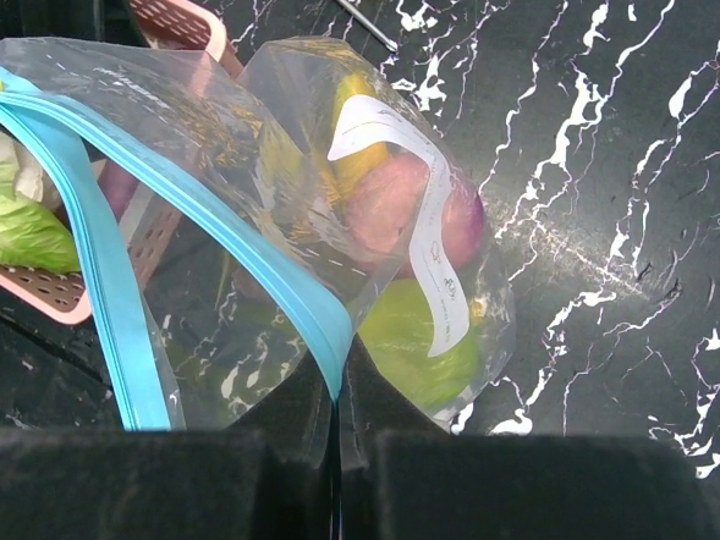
**Give an estimate of the distance between the spot at (649, 266) and the spot at (91, 335).
A: 0.412 m B: 1.915 m C: 1.148 m D: 0.688 m**
A

**Estimate depth: the spot at (674, 288).
A: 0.488 m B: 0.347 m C: 0.246 m**
B

**I'd like the distance from the camera to the spot at (649, 266).
A: 0.725 m B: 0.349 m**
B

**What's the distance from my viewpoint to the spot at (702, 383)?
A: 0.344 m B: 0.635 m**
A

**Nearer to camera: the spot at (572, 185), or the spot at (91, 335)?
A: the spot at (91, 335) B: the spot at (572, 185)**
B

**Does the camera see the spot at (281, 441) at a greater distance than the spot at (214, 6)?
A: Yes B: No**
B

**Determine the distance from the spot at (214, 6) to the spot at (674, 288).
A: 0.148 m B: 0.237 m C: 0.379 m**
C

